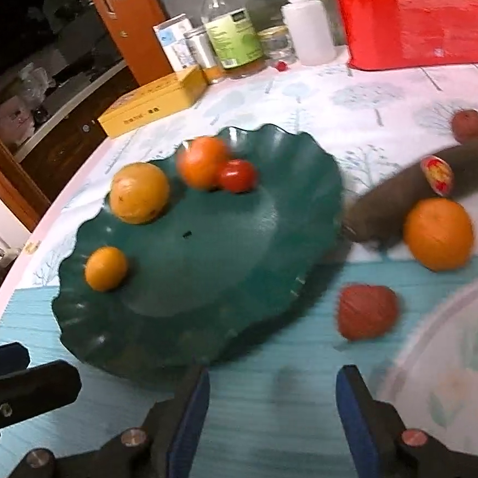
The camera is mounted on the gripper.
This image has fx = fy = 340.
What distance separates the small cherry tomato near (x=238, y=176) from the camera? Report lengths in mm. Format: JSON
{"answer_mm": 249}
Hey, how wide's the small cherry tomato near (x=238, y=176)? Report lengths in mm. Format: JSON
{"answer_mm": 31}
